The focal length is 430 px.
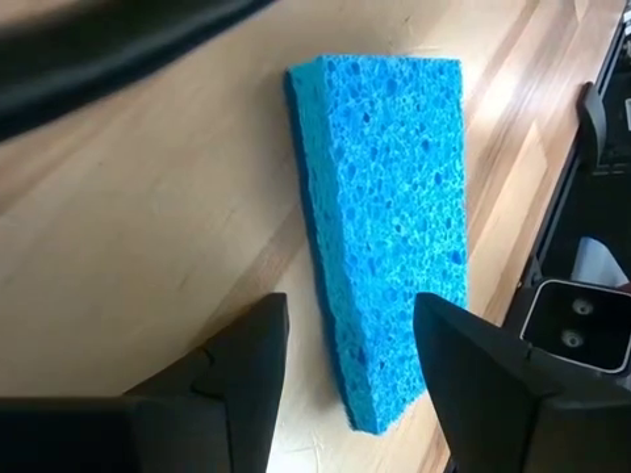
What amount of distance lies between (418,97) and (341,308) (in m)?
0.063

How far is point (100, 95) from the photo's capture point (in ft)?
0.251

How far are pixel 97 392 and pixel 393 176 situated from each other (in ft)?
0.280

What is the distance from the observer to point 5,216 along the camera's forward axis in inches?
2.67

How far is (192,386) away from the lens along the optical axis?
0.061 meters

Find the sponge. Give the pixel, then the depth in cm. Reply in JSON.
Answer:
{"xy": [384, 216], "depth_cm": 11.5}

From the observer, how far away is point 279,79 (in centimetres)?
10.5

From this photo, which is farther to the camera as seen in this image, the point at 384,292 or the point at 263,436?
the point at 384,292

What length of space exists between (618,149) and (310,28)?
57.6 cm

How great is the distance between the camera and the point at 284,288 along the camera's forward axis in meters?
0.110

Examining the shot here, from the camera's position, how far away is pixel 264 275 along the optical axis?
4.15 inches

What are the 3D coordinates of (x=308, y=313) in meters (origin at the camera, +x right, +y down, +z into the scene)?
(-0.002, 0.021, 0.116)

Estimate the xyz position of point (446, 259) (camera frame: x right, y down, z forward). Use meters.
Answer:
(0.043, 0.008, 0.139)

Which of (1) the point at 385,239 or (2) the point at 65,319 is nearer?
(2) the point at 65,319

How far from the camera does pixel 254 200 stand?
102 mm

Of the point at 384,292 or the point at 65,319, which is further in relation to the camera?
the point at 384,292

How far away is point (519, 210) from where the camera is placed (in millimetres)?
222
